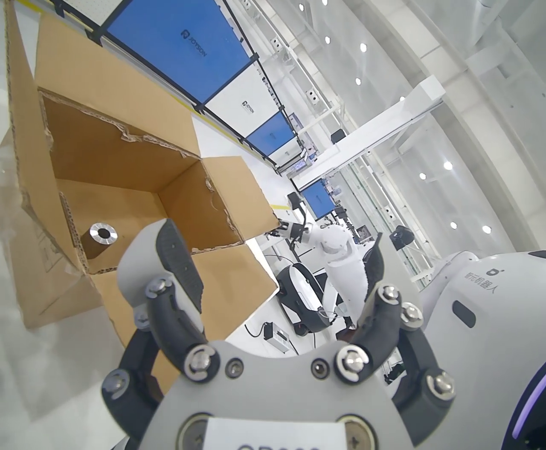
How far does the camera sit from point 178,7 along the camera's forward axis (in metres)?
1.796

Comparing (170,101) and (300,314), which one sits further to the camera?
(300,314)

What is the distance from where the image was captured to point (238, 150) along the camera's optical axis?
4.132 metres

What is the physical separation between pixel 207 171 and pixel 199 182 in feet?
0.104

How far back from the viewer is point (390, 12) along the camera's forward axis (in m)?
3.716

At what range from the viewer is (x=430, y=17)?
341.7cm

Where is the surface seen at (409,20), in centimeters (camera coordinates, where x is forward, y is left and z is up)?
(364.0, -265.4, 411.1)

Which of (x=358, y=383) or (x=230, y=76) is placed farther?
(x=230, y=76)

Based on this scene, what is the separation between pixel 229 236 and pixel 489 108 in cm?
539.7

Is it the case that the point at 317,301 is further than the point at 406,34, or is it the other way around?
the point at 406,34

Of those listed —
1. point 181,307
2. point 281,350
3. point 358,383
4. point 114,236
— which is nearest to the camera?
point 358,383

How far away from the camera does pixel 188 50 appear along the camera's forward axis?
7.375 ft

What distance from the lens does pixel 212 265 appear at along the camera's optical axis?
31.0 cm

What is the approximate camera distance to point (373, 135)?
500.1 cm

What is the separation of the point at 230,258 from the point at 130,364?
0.291 meters

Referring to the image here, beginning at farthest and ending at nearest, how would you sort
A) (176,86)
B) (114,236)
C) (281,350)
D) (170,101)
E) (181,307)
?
(176,86) → (281,350) → (170,101) → (114,236) → (181,307)

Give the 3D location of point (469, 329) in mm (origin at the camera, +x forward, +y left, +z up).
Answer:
(290, -296, -160)

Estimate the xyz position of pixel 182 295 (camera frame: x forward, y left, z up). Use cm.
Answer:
(8.4, 3.9, -2.9)

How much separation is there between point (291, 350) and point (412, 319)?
2060mm

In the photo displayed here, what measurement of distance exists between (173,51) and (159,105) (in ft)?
8.757

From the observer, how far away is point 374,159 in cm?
659.4

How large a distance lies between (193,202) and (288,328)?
1915 mm

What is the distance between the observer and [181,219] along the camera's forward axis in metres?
0.500
